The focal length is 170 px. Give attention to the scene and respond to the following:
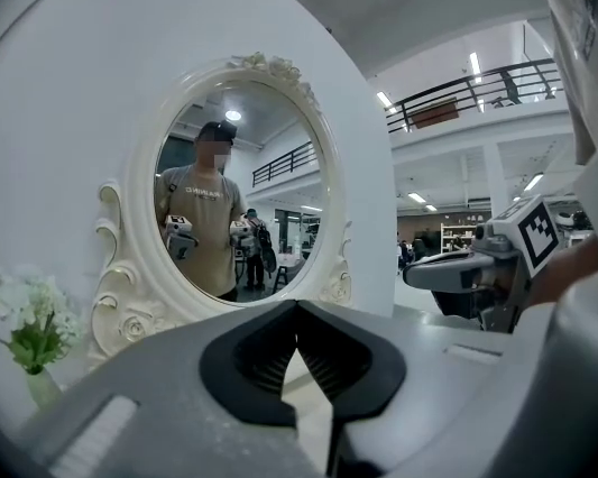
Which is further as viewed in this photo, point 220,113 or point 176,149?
point 220,113

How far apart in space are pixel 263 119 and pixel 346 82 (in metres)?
0.631

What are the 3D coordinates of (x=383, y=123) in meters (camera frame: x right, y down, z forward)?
(0.592, -0.782, 0.940)

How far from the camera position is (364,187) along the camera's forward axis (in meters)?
0.691

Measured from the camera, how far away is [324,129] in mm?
471

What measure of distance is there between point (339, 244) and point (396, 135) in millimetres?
3509

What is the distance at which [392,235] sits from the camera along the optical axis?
929 mm

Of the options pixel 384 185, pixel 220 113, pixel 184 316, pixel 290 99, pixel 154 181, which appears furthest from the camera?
pixel 384 185

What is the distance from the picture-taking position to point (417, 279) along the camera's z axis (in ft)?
0.564

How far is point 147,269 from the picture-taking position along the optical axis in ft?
0.738

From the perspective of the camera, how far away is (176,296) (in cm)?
25.6

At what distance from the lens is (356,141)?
0.659 metres

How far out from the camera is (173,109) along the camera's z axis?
221 millimetres

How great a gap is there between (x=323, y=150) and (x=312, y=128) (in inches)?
3.26

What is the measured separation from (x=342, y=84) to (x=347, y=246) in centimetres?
76.8

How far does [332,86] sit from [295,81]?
12.15 inches

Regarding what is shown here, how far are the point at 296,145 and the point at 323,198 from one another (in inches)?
7.55

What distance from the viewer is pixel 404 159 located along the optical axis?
8.890 feet

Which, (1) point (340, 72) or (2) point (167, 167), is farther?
(1) point (340, 72)

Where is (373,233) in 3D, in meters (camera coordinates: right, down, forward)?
(0.344, -0.019, 0.752)

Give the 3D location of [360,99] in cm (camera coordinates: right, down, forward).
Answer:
(35.3, -77.0, 72.7)

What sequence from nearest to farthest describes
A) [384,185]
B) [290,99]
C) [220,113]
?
[220,113], [290,99], [384,185]

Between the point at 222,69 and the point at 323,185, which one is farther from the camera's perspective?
the point at 323,185
